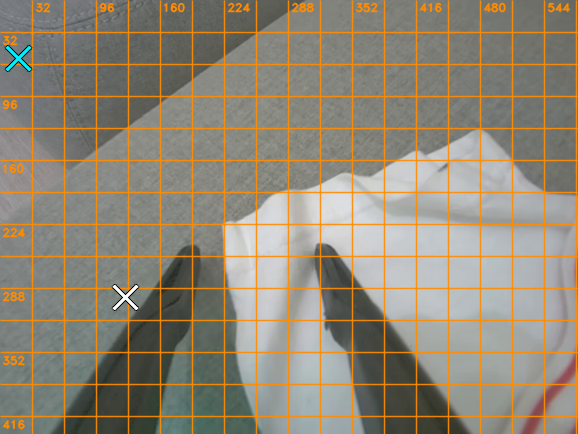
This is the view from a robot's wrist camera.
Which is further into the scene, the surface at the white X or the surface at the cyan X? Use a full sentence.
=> Of the surface at the white X and the surface at the cyan X, the camera is farther from the surface at the cyan X.
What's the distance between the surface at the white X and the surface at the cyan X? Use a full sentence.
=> The actual distance between the surface at the white X and the surface at the cyan X is close to 21.3 cm.
